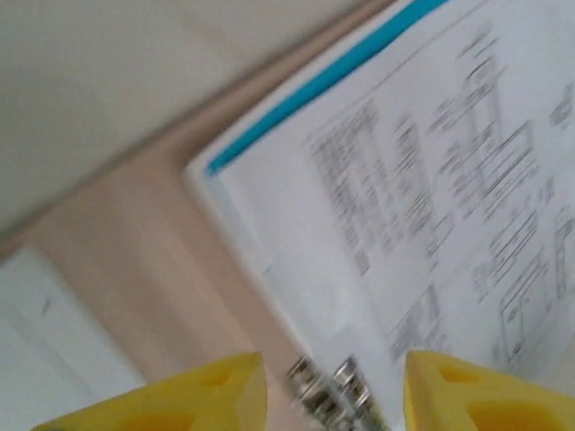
Q1. What's the additional depth of the point at column 298, row 361 compared with the folder at column 300, row 189? Answer in mm. Answer in JSON.
A1. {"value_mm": 28}

Q2. please estimate depth for the point at column 223, row 393
Answer in mm. Answer in JSON.
A2. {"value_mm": 76}

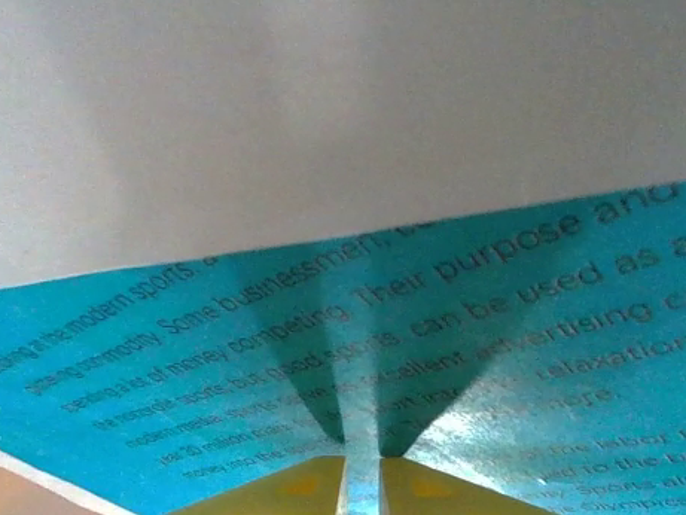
Q3. What's the additional depth of the point at column 42, row 500 compared with the blue paper at column 359, row 475? Answer in mm. Answer in JSON.
A3. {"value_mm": 44}

Q4. please estimate depth for the point at column 331, row 301
Answer in mm. Answer in JSON.
A4. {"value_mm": 63}

